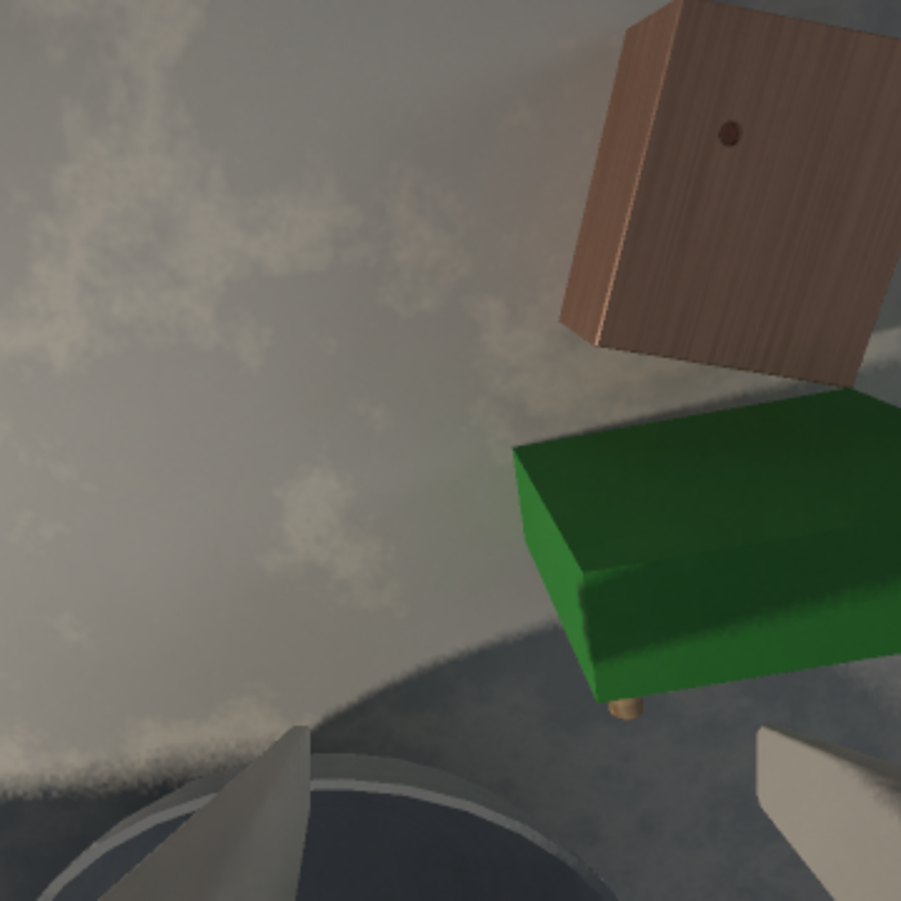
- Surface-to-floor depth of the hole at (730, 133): 0.3 centimetres
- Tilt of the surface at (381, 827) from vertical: 89 deg
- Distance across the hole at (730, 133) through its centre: 0.5 centimetres
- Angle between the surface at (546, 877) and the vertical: 43 deg
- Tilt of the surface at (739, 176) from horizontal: 0 deg
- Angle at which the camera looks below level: 71 deg
